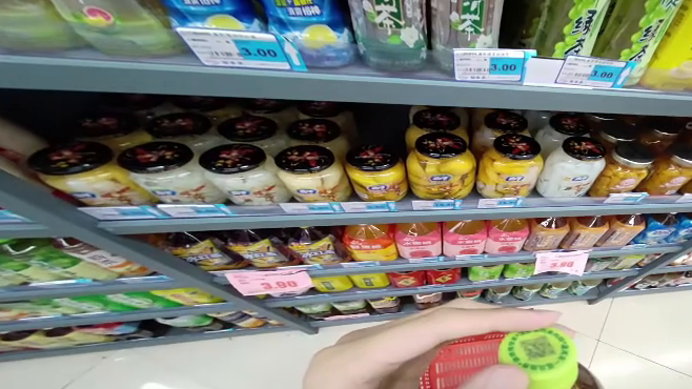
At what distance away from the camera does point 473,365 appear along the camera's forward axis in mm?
1114

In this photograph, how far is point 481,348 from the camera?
1.118 meters

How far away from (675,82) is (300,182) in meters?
0.512

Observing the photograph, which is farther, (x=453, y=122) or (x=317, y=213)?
(x=317, y=213)

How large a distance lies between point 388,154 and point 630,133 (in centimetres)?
45.5

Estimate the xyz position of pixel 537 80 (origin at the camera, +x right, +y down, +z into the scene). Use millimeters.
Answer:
(181, -159, 312)

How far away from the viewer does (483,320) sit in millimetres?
116

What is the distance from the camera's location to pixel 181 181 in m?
0.598

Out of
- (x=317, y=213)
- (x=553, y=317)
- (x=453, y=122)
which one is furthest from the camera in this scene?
(x=317, y=213)

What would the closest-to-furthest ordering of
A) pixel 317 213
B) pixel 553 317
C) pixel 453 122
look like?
pixel 553 317, pixel 453 122, pixel 317 213

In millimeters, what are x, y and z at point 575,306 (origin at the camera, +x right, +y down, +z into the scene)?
(938, 664, 1197)

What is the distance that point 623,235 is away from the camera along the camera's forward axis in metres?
0.611

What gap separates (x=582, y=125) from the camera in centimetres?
46.2

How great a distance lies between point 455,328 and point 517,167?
41.5 centimetres

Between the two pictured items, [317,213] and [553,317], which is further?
[317,213]

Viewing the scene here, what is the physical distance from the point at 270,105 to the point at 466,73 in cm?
38.7

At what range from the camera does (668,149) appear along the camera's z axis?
42.2cm

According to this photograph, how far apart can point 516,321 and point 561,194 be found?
1.607 ft

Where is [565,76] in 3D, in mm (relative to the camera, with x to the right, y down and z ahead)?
(207, -166, 299)

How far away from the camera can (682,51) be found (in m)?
0.251

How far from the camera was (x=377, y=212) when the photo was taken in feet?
1.923

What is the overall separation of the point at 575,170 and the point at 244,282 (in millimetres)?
760
